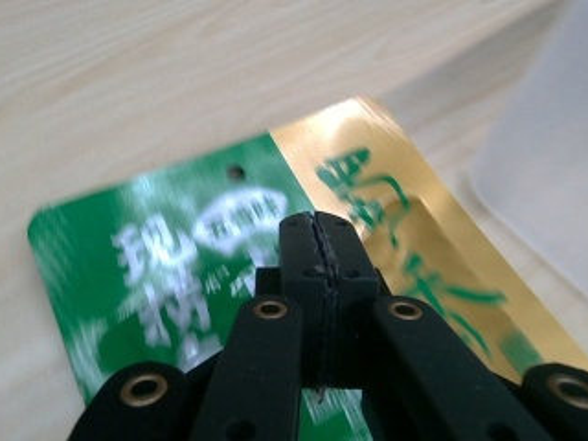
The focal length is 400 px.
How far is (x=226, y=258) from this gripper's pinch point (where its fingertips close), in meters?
0.053

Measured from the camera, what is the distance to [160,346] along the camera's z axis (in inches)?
5.42

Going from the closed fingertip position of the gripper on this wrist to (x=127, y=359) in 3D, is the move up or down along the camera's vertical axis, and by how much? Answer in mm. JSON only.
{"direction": "down", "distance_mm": 40}

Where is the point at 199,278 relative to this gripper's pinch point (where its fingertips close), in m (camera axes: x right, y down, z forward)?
(-0.041, 0.015, 0.037)

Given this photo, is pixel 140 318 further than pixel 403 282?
No

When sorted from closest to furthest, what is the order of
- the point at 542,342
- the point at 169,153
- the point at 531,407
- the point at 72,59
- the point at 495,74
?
the point at 531,407, the point at 542,342, the point at 169,153, the point at 72,59, the point at 495,74

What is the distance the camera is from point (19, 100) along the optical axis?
18.9 cm

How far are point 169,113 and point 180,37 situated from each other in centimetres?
5.7

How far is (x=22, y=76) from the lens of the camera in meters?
0.197

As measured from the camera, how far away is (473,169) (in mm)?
181

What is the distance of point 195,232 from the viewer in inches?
6.30

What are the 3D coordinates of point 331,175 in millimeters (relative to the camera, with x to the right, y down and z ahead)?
(17, -21, 184)

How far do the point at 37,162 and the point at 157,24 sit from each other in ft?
0.351

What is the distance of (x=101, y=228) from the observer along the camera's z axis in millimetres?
157

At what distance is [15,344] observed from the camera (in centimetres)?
13.7

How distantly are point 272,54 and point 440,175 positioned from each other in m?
0.111

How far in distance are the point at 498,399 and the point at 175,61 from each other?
0.213m

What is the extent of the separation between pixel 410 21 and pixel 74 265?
0.753 feet

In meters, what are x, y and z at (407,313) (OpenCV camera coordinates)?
(0.021, 0.017, 0.074)

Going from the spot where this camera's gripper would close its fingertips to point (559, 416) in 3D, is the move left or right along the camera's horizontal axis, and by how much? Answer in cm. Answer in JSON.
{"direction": "right", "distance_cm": 3.0}

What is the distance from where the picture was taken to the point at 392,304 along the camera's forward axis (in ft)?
0.243

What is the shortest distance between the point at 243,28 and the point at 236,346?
0.214m

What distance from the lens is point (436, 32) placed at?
0.242m

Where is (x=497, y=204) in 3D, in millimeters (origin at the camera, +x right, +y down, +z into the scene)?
(86, -7, 173)

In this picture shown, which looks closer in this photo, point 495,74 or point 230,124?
point 230,124

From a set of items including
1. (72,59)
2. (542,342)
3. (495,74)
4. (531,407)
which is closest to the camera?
(531,407)

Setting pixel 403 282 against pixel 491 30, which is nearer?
pixel 403 282
